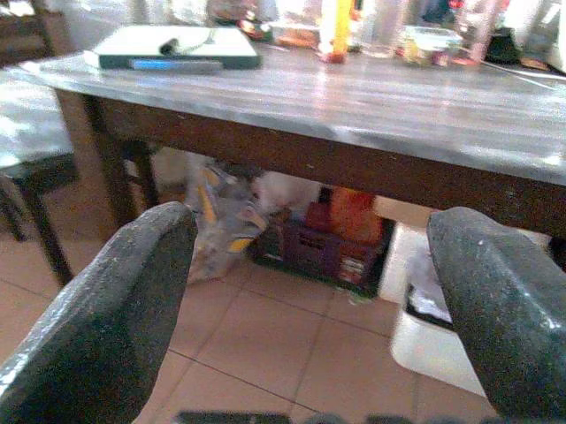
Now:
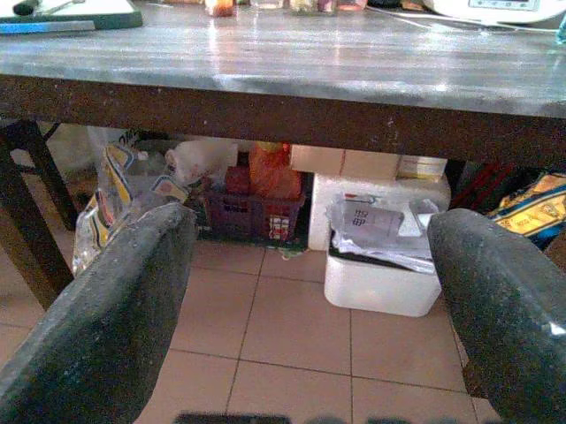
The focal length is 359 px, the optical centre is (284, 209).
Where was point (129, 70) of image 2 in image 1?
[252, 112]
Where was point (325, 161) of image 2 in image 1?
[412, 212]
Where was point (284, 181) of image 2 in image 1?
[364, 225]
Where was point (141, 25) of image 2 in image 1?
[259, 67]
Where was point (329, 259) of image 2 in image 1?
[402, 314]
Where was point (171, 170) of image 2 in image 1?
[255, 198]
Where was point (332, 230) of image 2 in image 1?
[411, 286]
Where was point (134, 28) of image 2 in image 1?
[254, 70]
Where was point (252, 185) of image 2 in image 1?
[331, 224]
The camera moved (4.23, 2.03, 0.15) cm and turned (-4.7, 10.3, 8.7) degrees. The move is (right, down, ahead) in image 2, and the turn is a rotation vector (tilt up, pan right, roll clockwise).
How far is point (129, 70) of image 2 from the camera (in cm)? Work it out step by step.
Match in image 1: (252, 112)
Lens distortion: small
Without the rotation = (252, 112) rotated by (4.7, -10.3, -8.7) degrees = (166, 87)
Disparity in x = 166 - 129 = 37 px
Pixels from centre = 166 - 284 = -118 px
Depth = (focal length × move right - pixels from centre × move ahead) / disparity = (359 × 4.23 - (-118) × 0.15) / 37 = (1518.57 - (-17.7)) / 37 = 1536.27 / 37 = 41.5 cm
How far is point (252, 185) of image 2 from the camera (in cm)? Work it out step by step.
Match in image 1: (331, 224)
Lens distortion: small
Without the rotation = (331, 224) rotated by (4.7, -10.3, -8.7) degrees = (266, 192)
Disparity in x = 266 - 252 = 14 px
Pixels from centre = 266 - 284 = -18 px
Depth = (focal length × move right - pixels from centre × move ahead) / disparity = (359 × 4.23 - (-18) × 0.15) / 14 = (1518.57 - (-2.7)) / 14 = 1521.27 / 14 = 108.7 cm
